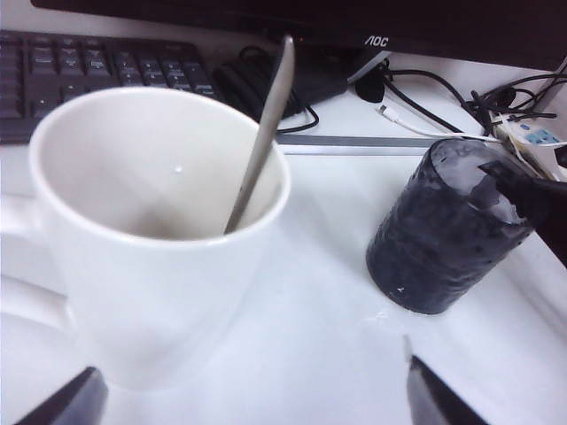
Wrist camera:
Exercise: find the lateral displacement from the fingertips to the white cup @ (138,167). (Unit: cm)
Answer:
Taken left-right from the claw, the white cup @ (138,167) is located 5.9 centimetres left.
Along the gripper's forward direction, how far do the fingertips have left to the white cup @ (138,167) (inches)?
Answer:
Looking down the gripper's axis, the fingertips are behind the white cup @ (138,167) by 4.0 inches.
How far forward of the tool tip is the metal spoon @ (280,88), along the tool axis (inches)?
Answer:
Ignoring sideways offset, the metal spoon @ (280,88) is ahead of the fingertips along the gripper's axis by 3.0 inches.
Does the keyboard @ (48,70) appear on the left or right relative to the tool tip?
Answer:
Horizontally, the keyboard @ (48,70) is offset from the gripper to the left.
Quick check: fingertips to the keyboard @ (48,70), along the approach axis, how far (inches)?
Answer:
To be level with the keyboard @ (48,70), the gripper must still advance 10.2 inches.
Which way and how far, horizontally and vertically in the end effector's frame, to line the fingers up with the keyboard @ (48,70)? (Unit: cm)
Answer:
Aligning the claw with the keyboard @ (48,70) in gripper coordinates takes 18.0 centimetres left and 2.5 centimetres up.
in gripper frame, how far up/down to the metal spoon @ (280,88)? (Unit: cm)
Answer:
For the arm to point straight at the metal spoon @ (280,88), its up/down shift in the gripper's own frame is 5.0 centimetres up.
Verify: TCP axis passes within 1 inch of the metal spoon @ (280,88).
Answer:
no
